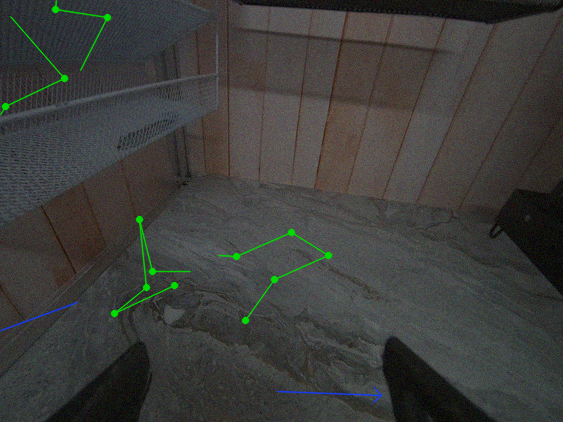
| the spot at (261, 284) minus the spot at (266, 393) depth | 86 millimetres |
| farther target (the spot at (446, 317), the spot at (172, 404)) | the spot at (446, 317) |
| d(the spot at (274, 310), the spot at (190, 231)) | 165 millimetres |
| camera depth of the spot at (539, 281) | 326 millimetres |
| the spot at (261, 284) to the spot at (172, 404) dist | 130 millimetres |
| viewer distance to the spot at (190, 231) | 330 millimetres |
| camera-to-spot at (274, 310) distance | 245 millimetres |
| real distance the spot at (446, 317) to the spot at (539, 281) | 169 millimetres |
